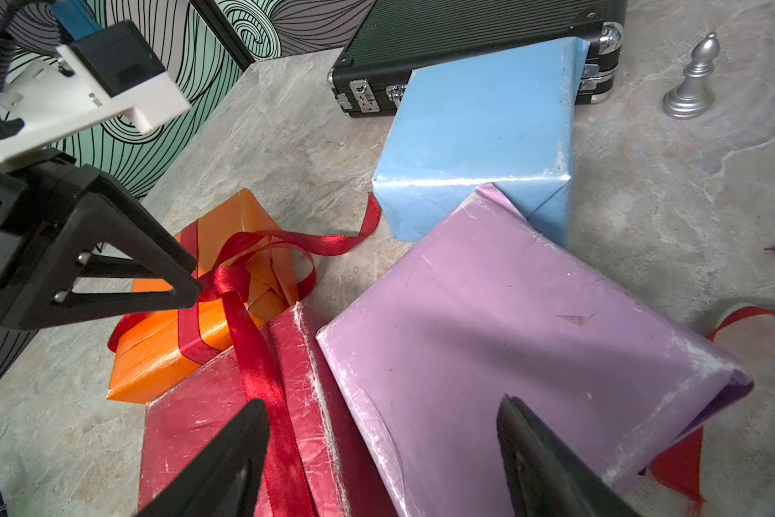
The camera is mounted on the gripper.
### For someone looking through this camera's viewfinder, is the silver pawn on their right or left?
right

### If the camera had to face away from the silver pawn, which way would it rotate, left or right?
left

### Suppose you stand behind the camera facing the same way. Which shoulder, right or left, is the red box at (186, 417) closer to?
left

